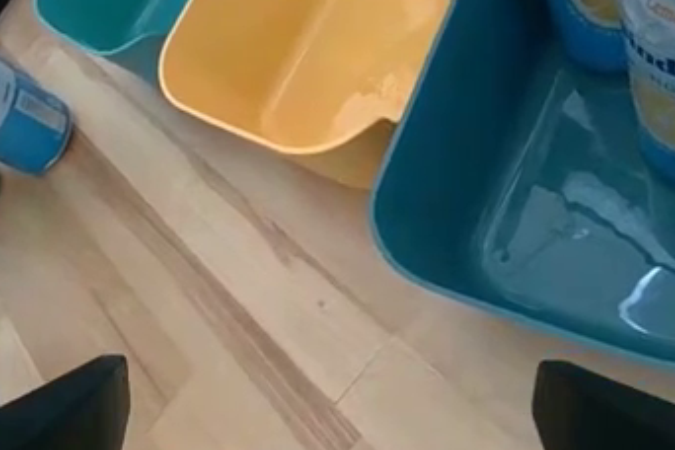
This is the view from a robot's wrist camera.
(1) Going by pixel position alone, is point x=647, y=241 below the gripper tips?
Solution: No.
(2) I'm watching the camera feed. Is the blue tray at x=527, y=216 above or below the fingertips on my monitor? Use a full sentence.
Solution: The blue tray at x=527, y=216 appears above the fingertips in the picture.
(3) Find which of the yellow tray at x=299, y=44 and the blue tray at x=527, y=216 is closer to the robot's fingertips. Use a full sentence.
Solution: Of the yellow tray at x=299, y=44 and the blue tray at x=527, y=216, the one with less distance to the fingertips is the blue tray.
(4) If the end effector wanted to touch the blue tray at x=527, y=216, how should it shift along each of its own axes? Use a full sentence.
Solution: Measured from the fingertips in the gripper's own frame, the blue tray at x=527, y=216 lies 10.4 cm to the right, 2.3 cm down and 18.1 cm forward.
